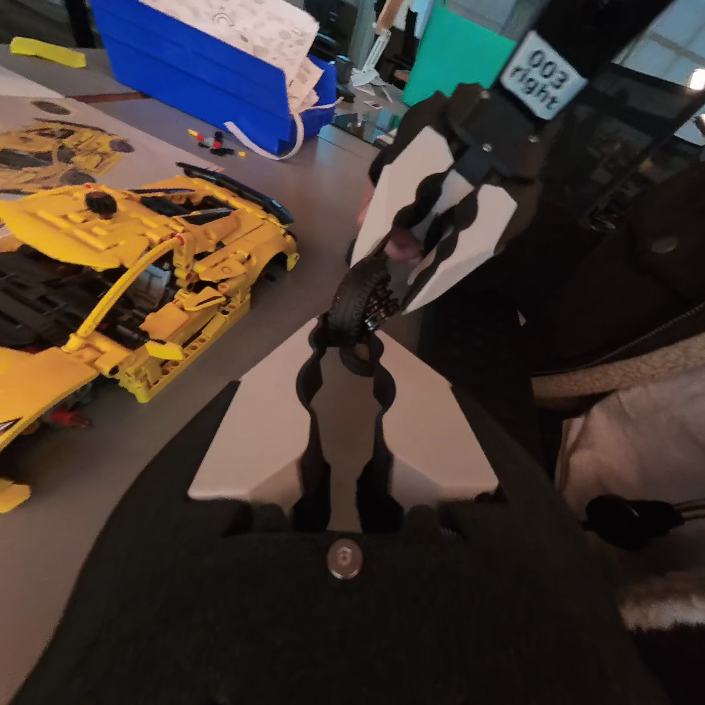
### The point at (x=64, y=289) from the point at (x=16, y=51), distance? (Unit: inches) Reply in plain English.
The point at (x=64, y=289) and the point at (x=16, y=51) are 21.5 in apart.

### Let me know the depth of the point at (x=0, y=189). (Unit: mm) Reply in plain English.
The point at (x=0, y=189) is at a depth of 223 mm.

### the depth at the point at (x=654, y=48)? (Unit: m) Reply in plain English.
The distance between the lens and the point at (x=654, y=48) is 4.655 m.

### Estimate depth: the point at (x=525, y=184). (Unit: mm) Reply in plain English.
From where the picture was taken, the point at (x=525, y=184) is about 180 mm away.

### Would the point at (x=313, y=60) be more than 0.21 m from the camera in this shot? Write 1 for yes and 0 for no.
1

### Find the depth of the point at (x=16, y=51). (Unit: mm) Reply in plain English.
The point at (x=16, y=51) appears at a camera distance of 404 mm.

